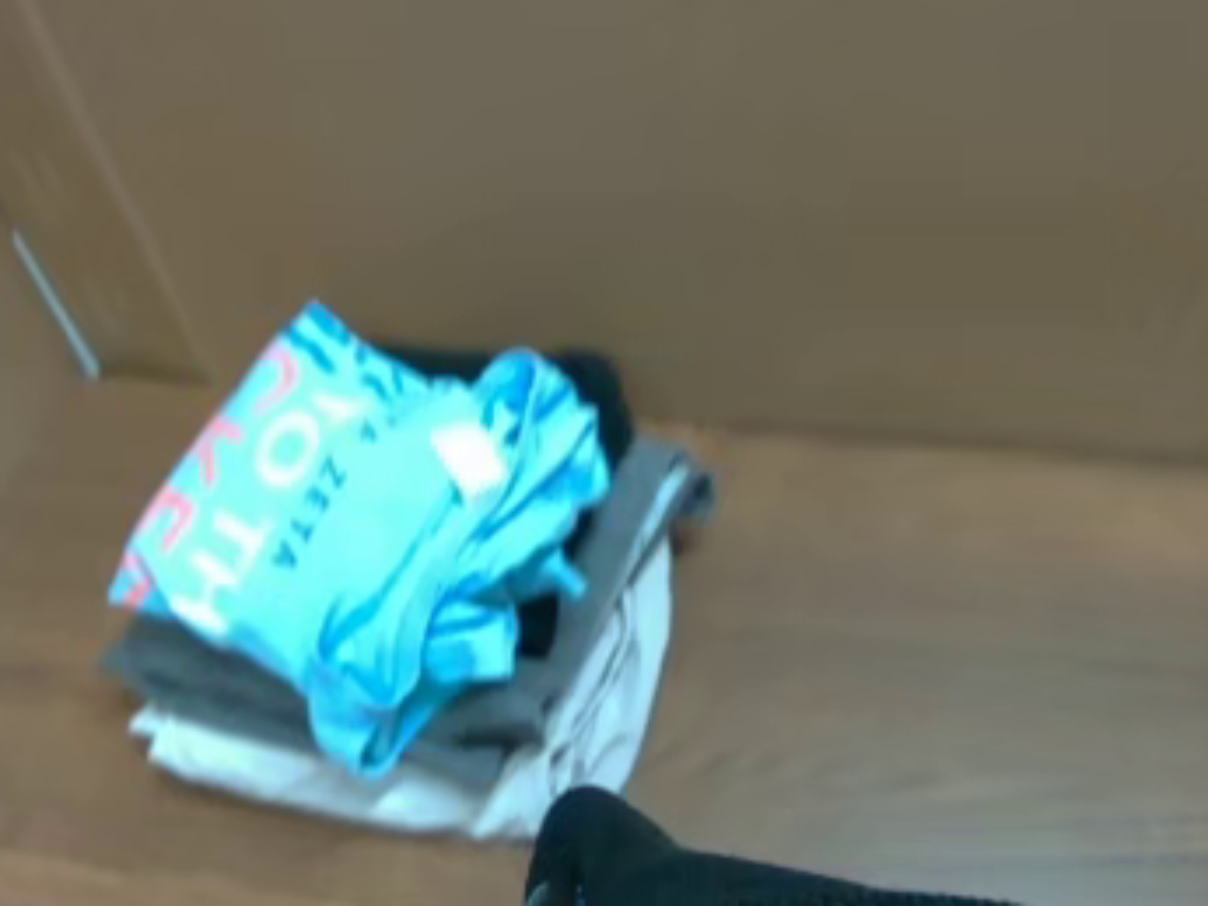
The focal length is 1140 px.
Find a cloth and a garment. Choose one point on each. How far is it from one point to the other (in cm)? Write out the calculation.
Cloth: pixel (372, 501), depth ≈ 56.2 cm
Garment: pixel (180, 669), depth ≈ 62.4 cm
Gap in the image plane ≈ 15.0 cm
Depth gap = 62.4 - 56.2 = 6.2 cm
Total distance = sqrt(gap in the image plane^2 + depth gap^2) = sqrt(15.0^2 + 6.2^2) = 16.2 cm
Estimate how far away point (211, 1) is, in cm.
61.0
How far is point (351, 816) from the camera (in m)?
0.652
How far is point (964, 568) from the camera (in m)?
0.746
